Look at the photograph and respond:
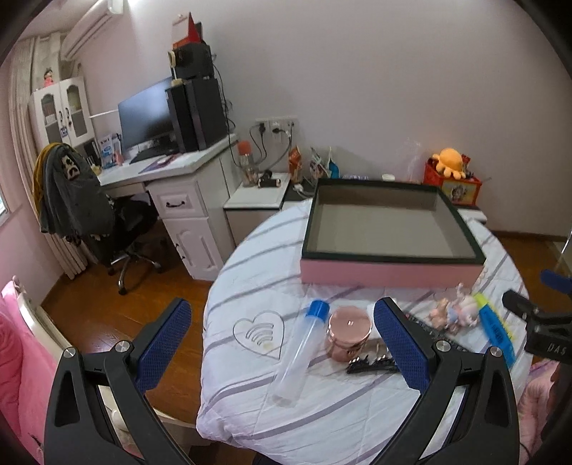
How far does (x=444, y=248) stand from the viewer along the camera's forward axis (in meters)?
0.314

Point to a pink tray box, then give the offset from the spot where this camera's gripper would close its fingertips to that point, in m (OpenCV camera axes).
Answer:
(390,274), offset (0.144, 0.016, 0.132)

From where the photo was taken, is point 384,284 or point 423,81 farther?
point 423,81

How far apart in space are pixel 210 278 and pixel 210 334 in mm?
1060

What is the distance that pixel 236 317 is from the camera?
0.269 meters

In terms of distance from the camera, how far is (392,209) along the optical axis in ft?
1.393

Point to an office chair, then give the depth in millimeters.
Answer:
[118,229], 1055 millimeters

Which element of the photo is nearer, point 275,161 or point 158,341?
point 158,341

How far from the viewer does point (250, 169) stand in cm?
117.2

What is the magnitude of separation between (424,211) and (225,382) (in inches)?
18.79

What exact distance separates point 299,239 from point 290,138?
96.0 cm

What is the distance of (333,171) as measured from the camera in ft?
3.563

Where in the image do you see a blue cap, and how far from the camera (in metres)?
(319, 309), 0.248 metres

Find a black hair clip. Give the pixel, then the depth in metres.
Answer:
(372, 366), 0.190 metres

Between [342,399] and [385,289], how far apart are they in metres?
0.163

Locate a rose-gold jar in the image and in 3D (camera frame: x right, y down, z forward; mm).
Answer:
[349,338], at (65, 98, 186)

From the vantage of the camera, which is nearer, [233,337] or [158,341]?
[158,341]

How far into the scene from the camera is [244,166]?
1.154m

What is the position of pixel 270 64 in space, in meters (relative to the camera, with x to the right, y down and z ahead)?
(-0.054, -0.919, 0.927)

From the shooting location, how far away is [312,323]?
9.90 inches

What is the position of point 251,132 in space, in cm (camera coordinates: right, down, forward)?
(-17.4, -60.7, 118.8)

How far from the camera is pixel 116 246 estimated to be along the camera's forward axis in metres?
1.063
